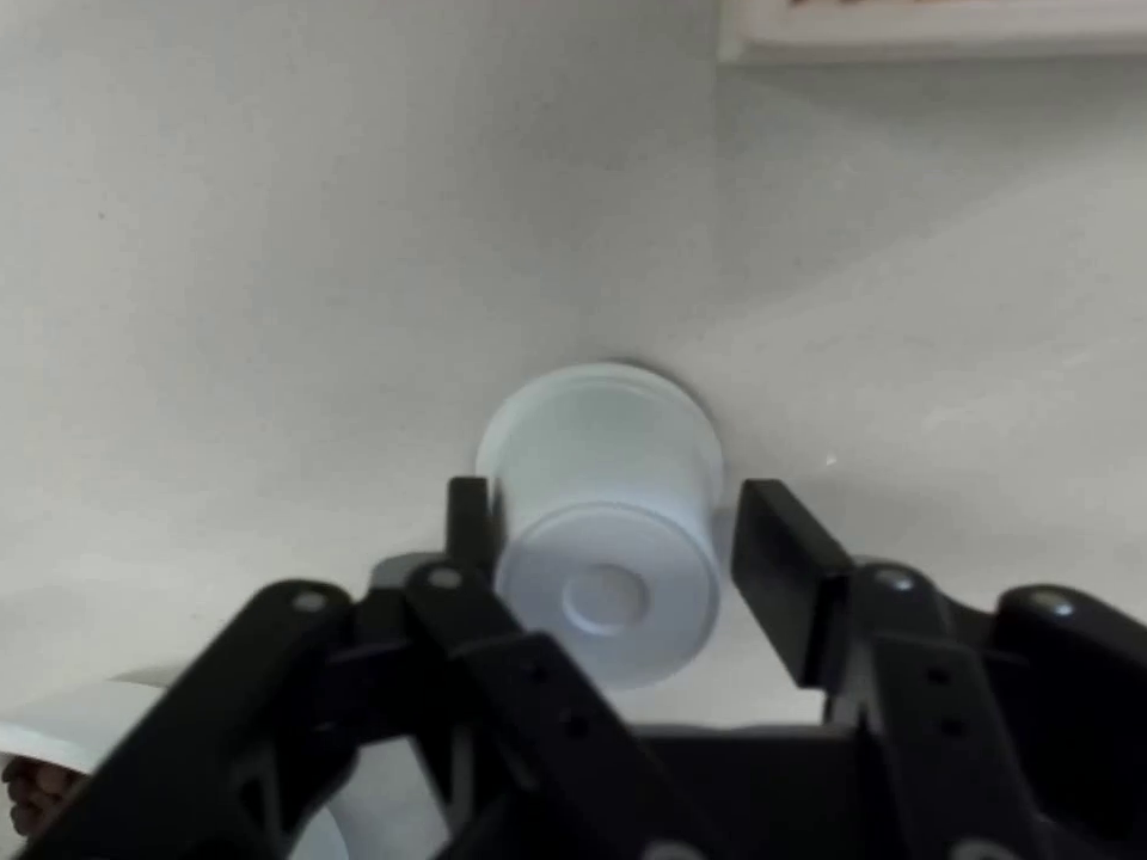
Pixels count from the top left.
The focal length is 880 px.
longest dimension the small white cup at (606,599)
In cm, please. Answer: 6.1 centimetres
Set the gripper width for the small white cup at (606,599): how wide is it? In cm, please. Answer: 3.7 centimetres
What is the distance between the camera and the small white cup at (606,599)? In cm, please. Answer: 14.0 centimetres
